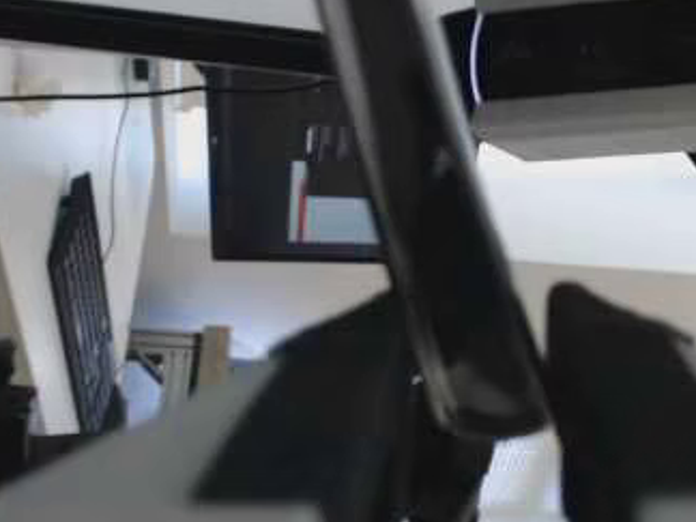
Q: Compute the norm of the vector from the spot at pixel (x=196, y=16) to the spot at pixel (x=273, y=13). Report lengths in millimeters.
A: It comes to 47 millimeters.
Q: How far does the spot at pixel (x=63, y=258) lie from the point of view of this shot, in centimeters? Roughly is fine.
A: Around 150 centimeters.
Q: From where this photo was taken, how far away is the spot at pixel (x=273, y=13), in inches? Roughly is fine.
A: It's 33 inches away.
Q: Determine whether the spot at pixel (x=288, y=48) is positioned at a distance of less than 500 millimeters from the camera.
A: no
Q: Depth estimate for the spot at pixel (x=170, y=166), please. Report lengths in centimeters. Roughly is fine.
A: The camera is 219 centimeters from the spot at pixel (x=170, y=166).
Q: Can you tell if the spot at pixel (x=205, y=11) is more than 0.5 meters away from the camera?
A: yes
